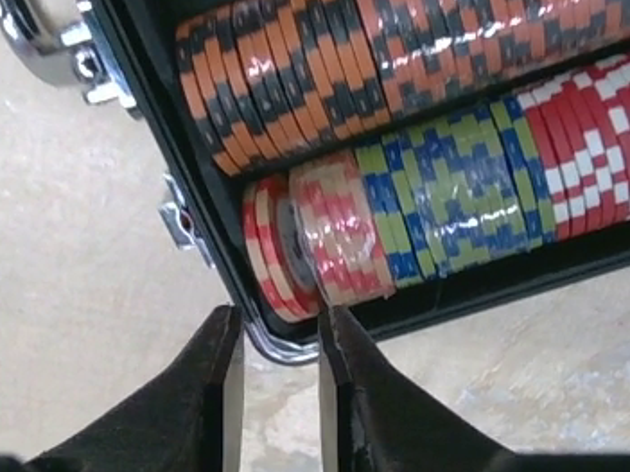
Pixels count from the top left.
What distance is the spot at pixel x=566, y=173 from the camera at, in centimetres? Roughly 18.1cm from the viewpoint.
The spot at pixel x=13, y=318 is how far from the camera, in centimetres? I'd say 25.3cm.
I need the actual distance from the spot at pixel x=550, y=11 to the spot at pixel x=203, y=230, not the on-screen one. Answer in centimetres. About 9.7cm, straight-line.
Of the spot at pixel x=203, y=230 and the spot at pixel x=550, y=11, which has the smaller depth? The spot at pixel x=550, y=11 is the nearer one.
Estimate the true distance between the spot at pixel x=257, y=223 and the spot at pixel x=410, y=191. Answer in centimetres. Best guess: 3.8cm.
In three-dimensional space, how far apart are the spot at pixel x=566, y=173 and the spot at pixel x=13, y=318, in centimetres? They're about 17.8cm apart.
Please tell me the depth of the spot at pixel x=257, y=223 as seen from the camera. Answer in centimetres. 19.3cm, roughly.
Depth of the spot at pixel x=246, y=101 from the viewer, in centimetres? That's 17.4cm.
